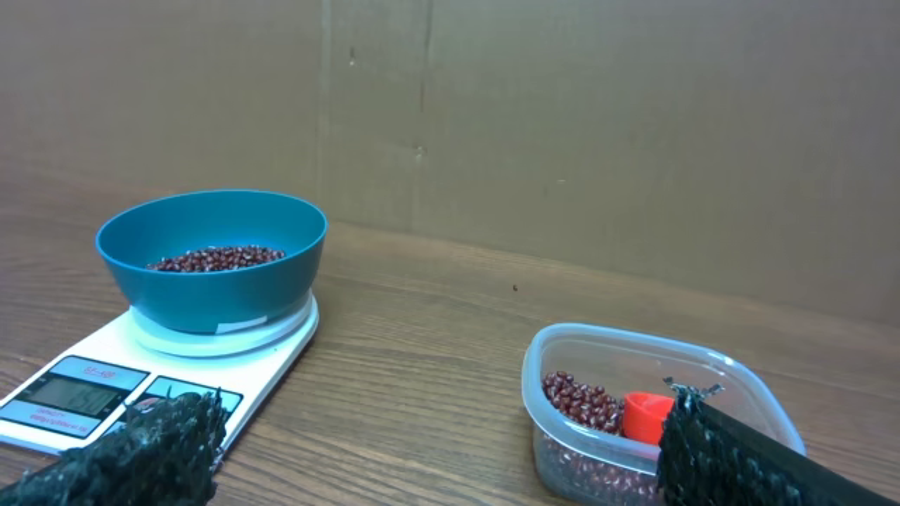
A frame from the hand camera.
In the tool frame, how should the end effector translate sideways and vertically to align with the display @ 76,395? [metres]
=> 0.247 m left, 0.142 m down
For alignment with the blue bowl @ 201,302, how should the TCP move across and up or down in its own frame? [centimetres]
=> 16.7 cm left, 8.9 cm down
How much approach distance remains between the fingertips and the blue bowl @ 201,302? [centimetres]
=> 19.2 cm
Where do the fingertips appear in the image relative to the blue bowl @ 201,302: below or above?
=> below
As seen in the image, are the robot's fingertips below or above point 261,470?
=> above
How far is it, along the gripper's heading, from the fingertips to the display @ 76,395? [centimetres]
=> 16.0 cm
